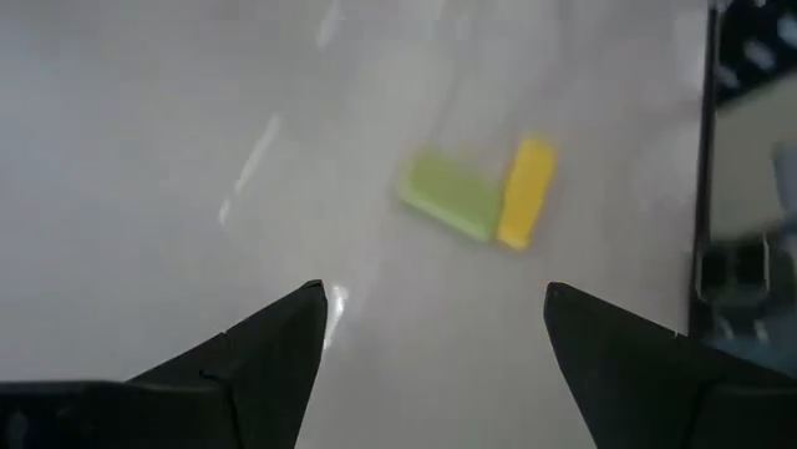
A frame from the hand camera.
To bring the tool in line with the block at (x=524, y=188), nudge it right.
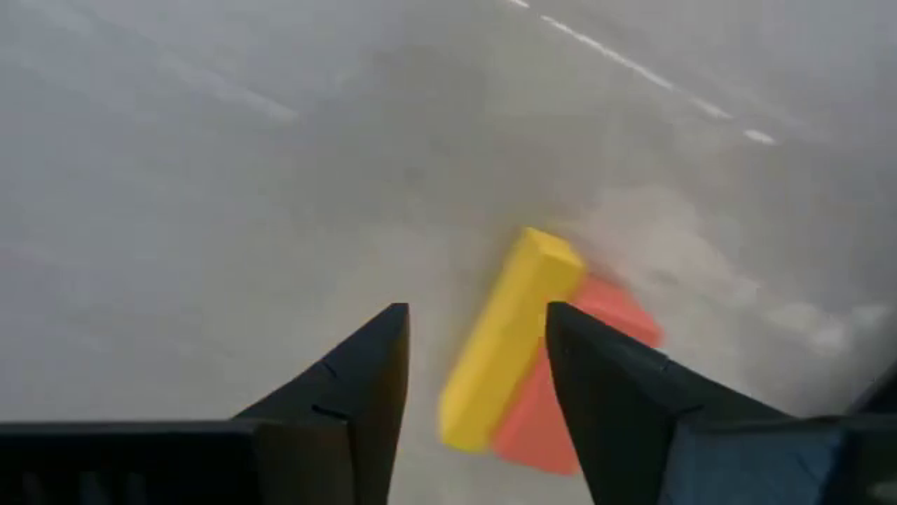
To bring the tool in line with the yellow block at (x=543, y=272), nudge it right.
